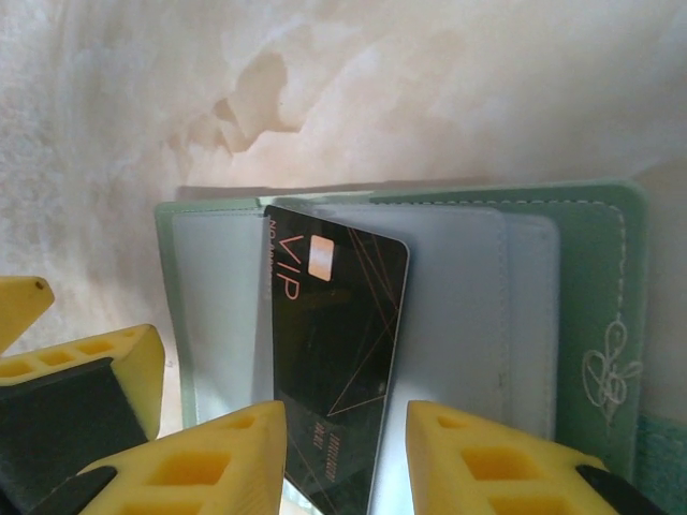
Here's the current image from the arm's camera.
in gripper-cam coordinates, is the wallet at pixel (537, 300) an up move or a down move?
Up.
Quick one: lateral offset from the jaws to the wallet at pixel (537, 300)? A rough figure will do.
0.04 metres to the right.
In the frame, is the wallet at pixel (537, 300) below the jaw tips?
No.
